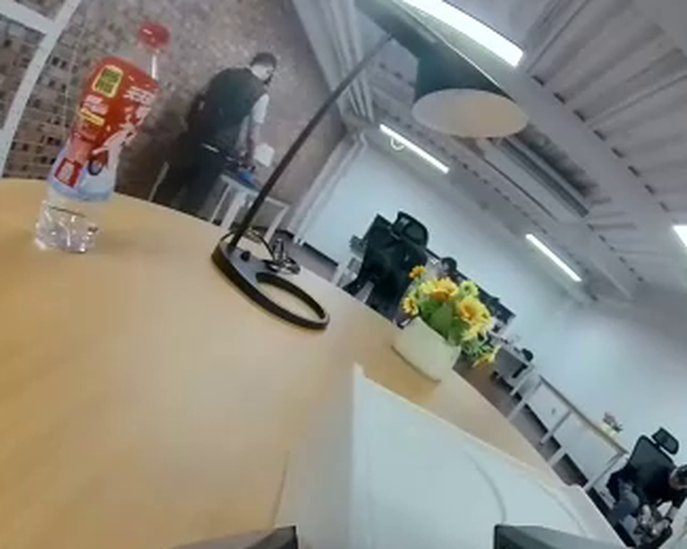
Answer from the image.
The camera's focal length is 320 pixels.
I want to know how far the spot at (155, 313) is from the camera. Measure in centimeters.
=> 28.2 centimeters, roughly.
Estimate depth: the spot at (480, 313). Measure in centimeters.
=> About 53.9 centimeters.
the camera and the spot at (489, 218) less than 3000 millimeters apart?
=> no
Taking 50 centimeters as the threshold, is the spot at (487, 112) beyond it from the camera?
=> no
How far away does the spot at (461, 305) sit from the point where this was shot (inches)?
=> Its depth is about 20.8 inches.
